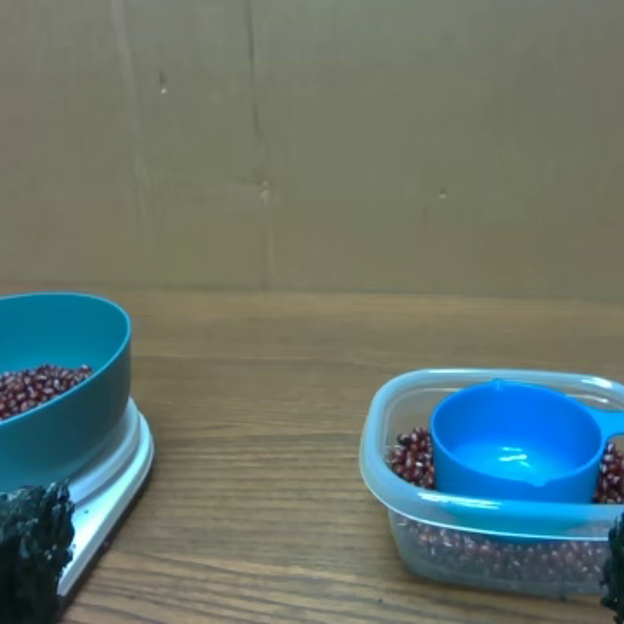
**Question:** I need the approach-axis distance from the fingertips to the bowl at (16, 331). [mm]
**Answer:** 277

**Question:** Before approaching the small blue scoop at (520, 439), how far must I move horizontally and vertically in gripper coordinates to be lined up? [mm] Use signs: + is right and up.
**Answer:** 98, -132

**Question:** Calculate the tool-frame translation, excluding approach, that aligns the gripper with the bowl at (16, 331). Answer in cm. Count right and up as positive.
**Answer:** -23.6, -10.6

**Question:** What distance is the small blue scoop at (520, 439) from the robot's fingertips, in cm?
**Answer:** 25.5

